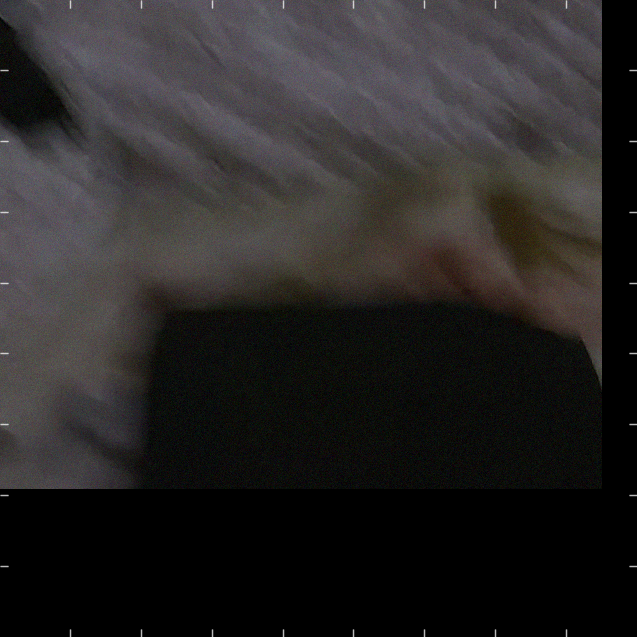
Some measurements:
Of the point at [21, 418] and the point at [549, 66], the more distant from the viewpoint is the point at [549, 66].
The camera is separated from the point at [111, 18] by 22.2 inches.
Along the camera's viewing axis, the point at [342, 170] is 21.3 inches out.
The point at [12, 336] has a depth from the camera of 14.7 inches.
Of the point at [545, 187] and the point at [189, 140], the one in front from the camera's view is the point at [545, 187].
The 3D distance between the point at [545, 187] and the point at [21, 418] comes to 17.2 inches.
